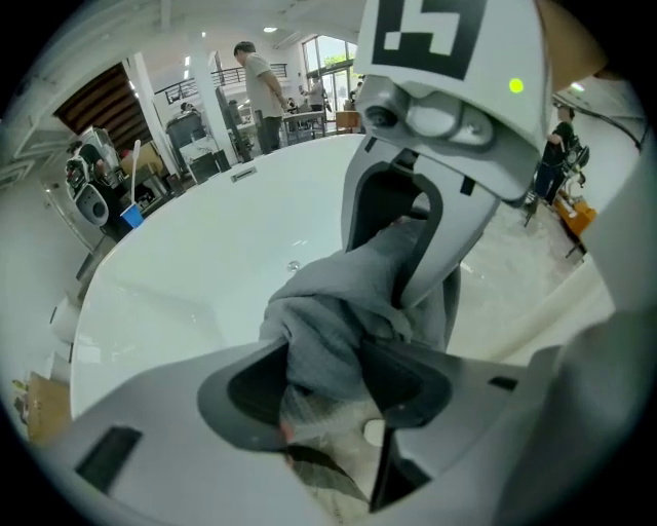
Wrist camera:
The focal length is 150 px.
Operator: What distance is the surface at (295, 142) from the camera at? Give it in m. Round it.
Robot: 2.52 m
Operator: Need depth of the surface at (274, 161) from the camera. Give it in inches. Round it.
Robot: 23 in
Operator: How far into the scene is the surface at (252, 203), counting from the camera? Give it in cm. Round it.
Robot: 59 cm
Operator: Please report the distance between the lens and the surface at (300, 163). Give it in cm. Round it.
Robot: 65 cm
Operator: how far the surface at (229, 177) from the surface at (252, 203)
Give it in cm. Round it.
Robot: 14 cm
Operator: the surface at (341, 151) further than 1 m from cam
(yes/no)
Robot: no
